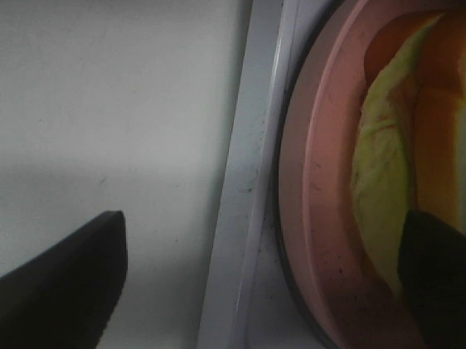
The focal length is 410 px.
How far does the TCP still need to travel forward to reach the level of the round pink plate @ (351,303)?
Roughly 58 millimeters.
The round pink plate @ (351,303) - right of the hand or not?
Yes.
